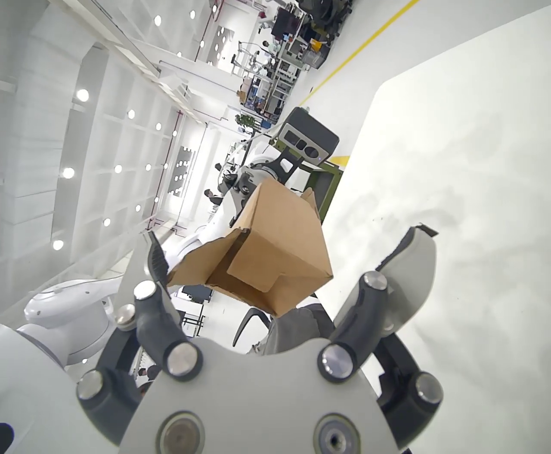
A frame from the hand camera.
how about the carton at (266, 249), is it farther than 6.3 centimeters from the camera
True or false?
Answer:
True
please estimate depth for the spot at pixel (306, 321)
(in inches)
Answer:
25.7 inches
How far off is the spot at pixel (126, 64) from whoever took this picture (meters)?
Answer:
3.940 meters
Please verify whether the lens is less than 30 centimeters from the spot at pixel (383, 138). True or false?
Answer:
False
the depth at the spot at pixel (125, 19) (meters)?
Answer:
3.501 meters
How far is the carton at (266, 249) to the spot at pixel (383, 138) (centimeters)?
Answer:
47.0 centimeters
